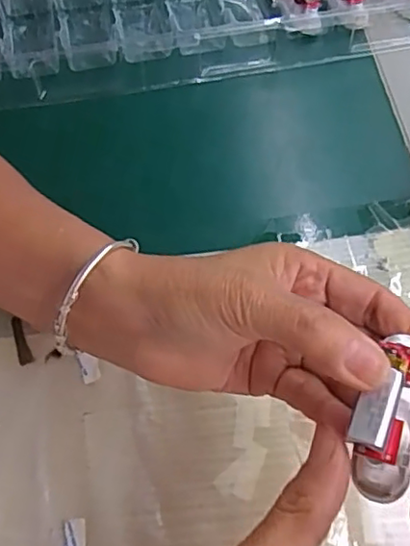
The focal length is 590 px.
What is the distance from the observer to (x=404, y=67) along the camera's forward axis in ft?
1.529

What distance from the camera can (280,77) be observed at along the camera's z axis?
44.3cm

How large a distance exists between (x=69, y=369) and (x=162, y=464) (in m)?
0.072

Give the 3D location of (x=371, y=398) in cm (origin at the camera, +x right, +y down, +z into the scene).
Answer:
(6.0, 4.4, 22.7)

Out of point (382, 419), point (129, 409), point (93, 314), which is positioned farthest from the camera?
point (129, 409)

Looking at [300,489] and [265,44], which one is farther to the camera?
[265,44]

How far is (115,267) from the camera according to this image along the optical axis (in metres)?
0.276

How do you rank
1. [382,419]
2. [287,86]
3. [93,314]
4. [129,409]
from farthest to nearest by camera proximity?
1. [287,86]
2. [129,409]
3. [93,314]
4. [382,419]

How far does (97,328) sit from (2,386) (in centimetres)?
8.9

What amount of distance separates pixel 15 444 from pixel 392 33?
1.315 feet

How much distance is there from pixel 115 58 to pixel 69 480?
29.2cm

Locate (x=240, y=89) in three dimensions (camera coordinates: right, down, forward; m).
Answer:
(0.027, -0.141, 0.437)

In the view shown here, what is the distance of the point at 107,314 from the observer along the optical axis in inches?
10.70

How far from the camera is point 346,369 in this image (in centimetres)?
22.7

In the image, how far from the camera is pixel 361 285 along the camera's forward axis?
0.270 m

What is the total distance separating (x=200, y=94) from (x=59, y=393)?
0.237m

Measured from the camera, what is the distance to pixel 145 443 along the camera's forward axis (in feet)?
1.078

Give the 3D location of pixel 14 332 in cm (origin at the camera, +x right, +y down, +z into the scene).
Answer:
(-11.0, 3.2, 34.7)

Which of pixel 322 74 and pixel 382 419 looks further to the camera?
pixel 322 74

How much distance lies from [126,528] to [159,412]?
0.056 meters

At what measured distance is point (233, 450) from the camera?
1.077 ft

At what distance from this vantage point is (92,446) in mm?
326

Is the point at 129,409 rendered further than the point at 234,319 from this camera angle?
Yes
